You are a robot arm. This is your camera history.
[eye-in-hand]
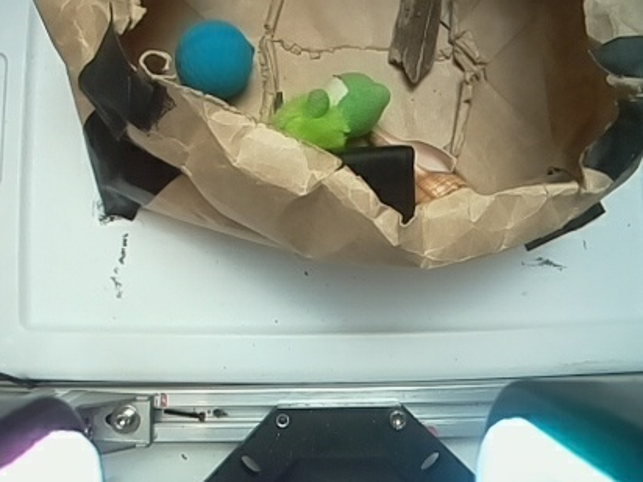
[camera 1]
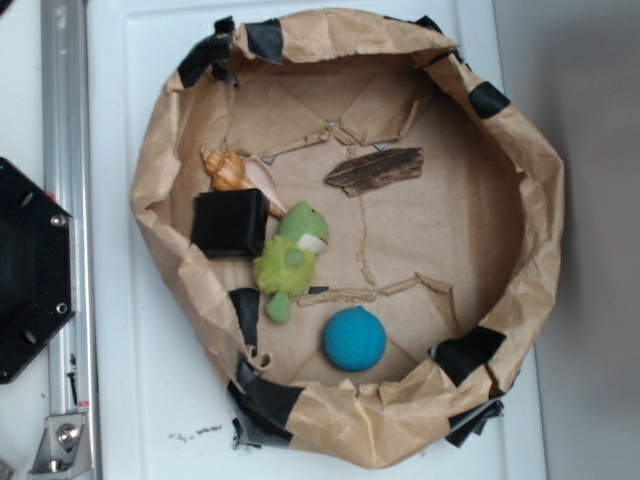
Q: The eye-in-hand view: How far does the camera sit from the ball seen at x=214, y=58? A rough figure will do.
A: 26 cm.
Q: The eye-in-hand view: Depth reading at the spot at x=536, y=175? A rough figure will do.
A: 28 cm.
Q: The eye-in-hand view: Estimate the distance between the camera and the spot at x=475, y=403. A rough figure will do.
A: 28 cm.
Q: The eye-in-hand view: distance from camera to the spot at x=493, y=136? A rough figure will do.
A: 29 cm.
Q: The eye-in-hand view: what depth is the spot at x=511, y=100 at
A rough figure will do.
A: 29 cm.
